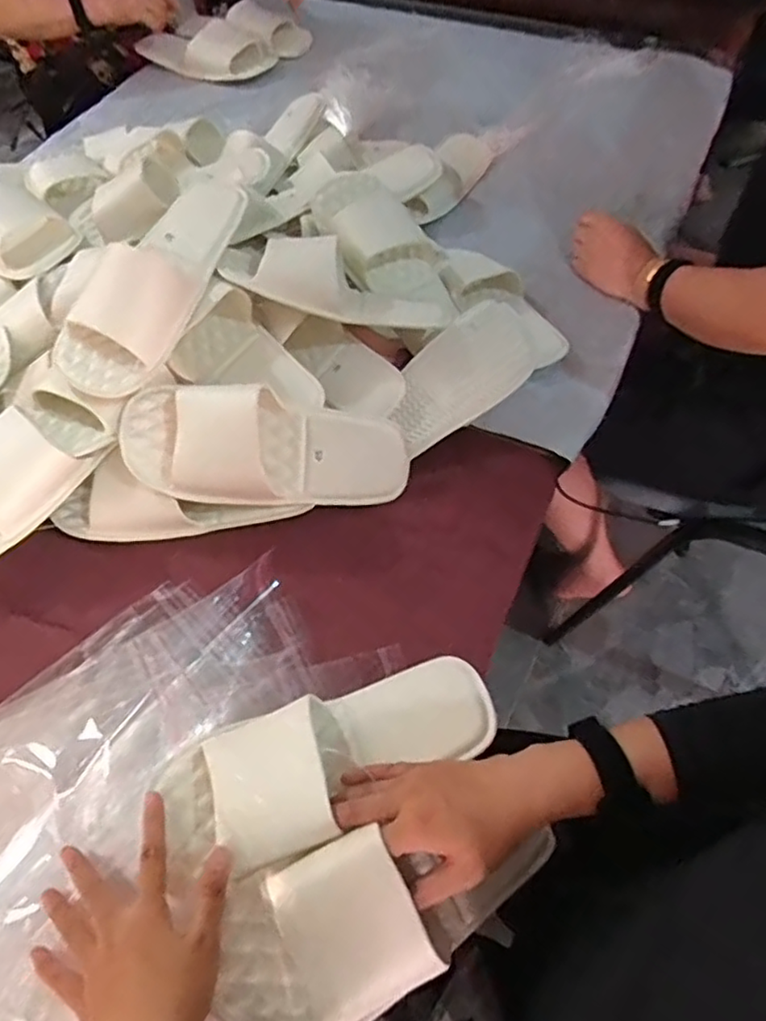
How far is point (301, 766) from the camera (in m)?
0.45
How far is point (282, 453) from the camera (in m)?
0.58
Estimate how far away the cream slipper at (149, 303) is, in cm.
62.1
